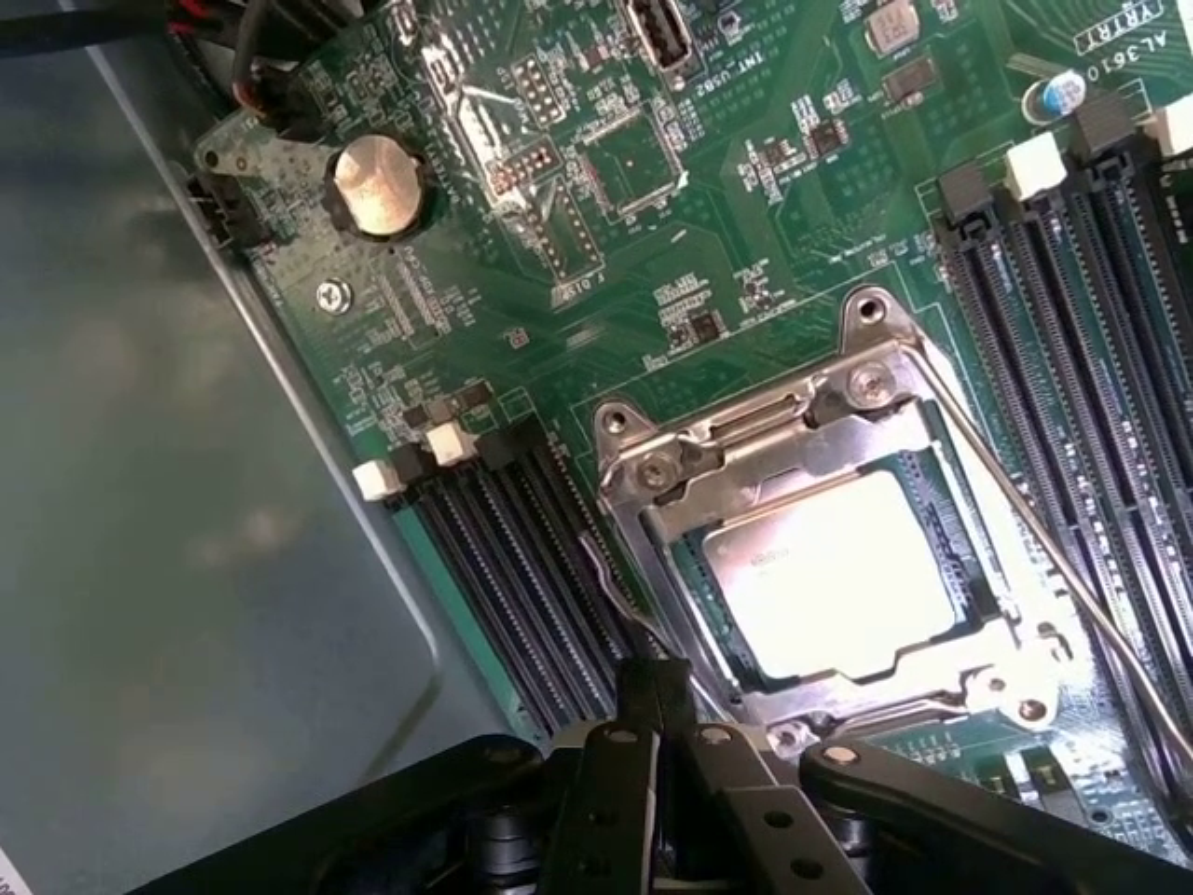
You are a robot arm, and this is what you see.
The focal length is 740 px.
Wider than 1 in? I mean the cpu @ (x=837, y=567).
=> yes
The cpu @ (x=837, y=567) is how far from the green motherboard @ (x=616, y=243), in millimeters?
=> The cpu @ (x=837, y=567) lies at a distance from the green motherboard @ (x=616, y=243) of about 80 mm.
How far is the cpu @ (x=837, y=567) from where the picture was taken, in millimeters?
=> The cpu @ (x=837, y=567) has a depth from the camera of 150 mm.
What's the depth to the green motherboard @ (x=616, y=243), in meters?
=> In camera coordinates, the green motherboard @ (x=616, y=243) has a depth of 0.149 m.
